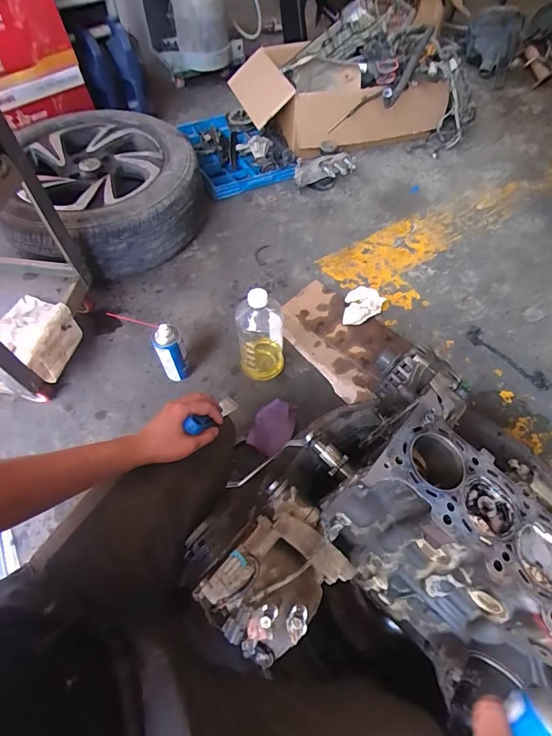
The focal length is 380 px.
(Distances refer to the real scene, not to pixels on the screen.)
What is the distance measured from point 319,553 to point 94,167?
1.266 meters

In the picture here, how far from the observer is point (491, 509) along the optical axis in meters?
0.477

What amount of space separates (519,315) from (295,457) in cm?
83.8

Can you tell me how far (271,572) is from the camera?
0.509 metres

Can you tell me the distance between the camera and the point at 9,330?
2.977 ft

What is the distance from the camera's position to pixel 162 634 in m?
0.443

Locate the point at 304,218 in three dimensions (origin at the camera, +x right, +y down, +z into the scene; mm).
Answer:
(101, -531, 1340)

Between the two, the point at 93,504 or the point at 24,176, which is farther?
the point at 24,176

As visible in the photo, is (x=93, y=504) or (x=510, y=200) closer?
(x=93, y=504)

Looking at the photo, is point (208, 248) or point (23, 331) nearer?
point (23, 331)

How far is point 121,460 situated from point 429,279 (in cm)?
104.9

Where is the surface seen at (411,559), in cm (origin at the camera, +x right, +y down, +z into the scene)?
(19.4, 27.3, 53.7)

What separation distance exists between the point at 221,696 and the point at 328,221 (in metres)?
1.290

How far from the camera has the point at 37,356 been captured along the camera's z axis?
33.76 inches

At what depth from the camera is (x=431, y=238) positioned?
4.192 ft

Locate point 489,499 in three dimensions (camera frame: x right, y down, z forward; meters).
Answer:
(0.273, 0.168, 0.482)

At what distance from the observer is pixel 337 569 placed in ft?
1.769

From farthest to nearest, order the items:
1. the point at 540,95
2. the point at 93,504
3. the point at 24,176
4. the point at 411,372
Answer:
the point at 540,95 > the point at 24,176 > the point at 411,372 > the point at 93,504

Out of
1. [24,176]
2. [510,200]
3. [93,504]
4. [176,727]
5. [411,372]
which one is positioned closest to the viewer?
[176,727]

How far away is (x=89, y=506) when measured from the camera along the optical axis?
517 mm

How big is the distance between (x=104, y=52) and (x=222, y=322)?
4.293 feet

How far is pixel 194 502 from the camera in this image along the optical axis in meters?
0.586

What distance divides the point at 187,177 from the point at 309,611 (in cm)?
112.5
